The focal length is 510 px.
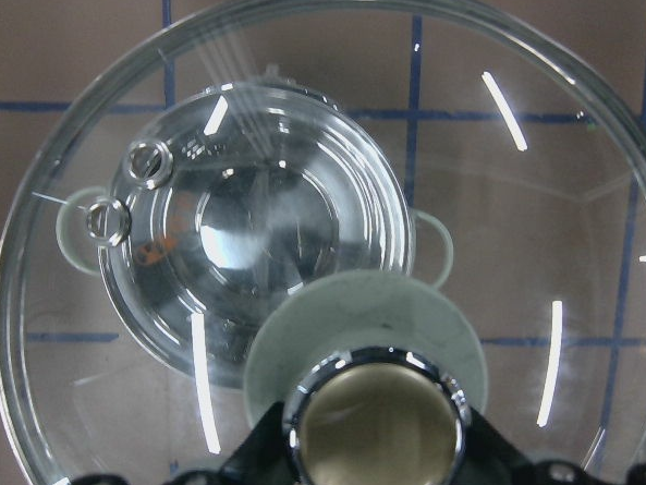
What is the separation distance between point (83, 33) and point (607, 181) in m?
0.54

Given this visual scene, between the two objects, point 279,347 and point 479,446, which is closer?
point 479,446

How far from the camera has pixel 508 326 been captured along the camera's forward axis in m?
0.54

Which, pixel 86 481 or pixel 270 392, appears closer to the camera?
pixel 86 481

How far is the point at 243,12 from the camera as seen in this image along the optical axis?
16.7cm

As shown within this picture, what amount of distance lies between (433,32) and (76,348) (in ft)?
1.57

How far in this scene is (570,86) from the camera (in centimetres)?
16.8

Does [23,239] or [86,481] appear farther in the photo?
[23,239]

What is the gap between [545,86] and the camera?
49.8 cm

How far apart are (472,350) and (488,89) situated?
417 mm

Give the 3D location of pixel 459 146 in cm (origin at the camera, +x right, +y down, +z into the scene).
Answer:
(13.7, -9.6, 50.7)

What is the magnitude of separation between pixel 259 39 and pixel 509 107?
0.834ft

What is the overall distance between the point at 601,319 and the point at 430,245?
0.20 meters

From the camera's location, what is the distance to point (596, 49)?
0.49 meters

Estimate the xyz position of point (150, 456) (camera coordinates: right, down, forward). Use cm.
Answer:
(-17.0, 21.1, 50.3)

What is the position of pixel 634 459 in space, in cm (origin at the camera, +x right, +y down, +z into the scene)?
(11.7, 8.2, 18.9)

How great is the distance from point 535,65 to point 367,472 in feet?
0.45

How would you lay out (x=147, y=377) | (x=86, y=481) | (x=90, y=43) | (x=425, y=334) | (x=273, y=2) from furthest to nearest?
(x=147, y=377), (x=90, y=43), (x=273, y=2), (x=425, y=334), (x=86, y=481)

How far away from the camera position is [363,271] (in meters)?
0.14

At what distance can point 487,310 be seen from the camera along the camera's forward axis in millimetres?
534

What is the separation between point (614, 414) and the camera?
55.5 cm

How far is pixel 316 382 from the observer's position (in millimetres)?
123

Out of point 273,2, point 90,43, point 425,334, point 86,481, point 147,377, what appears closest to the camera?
point 86,481
